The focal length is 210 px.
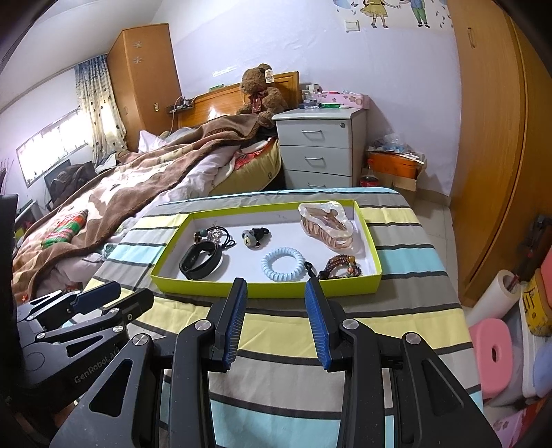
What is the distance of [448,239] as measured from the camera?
2.812 ft

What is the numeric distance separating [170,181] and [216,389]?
2.749ft

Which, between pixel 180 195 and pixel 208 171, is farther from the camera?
pixel 208 171

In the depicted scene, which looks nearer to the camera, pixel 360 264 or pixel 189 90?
pixel 360 264

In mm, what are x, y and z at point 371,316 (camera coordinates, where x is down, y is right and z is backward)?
(86, 99, -187)

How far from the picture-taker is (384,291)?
0.680ft

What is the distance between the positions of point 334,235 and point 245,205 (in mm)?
207

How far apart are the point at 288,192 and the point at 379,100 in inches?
43.35

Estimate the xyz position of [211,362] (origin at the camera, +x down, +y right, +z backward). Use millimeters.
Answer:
(47, -23, -64)

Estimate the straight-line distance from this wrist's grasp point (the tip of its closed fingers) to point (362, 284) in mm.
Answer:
113

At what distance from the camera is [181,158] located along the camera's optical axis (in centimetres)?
100.2

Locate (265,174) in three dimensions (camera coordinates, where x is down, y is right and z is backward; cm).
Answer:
(-28.7, -4.6, -104.8)

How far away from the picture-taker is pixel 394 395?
0.051 meters

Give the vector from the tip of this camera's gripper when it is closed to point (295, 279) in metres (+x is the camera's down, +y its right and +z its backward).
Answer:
(0.019, 0.023, -0.114)

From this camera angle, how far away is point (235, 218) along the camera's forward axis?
345 millimetres

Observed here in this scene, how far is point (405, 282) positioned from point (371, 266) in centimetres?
4.7

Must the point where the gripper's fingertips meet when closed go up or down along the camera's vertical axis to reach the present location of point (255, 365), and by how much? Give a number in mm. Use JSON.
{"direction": "down", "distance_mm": 88}

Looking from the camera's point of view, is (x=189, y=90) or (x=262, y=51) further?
(x=189, y=90)

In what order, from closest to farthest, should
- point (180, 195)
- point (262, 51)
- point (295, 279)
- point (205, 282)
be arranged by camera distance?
1. point (205, 282)
2. point (295, 279)
3. point (180, 195)
4. point (262, 51)

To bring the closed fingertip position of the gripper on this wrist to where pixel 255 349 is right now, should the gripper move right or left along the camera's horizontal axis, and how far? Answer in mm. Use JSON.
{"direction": "left", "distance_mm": 19}

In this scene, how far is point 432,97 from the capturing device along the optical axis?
778mm

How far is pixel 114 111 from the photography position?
1720 millimetres

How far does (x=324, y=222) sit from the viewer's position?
0.269 metres

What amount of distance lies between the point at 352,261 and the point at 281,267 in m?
0.087

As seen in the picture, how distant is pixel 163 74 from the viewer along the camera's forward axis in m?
1.555

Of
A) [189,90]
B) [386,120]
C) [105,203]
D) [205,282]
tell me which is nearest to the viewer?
[205,282]

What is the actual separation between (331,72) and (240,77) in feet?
2.530
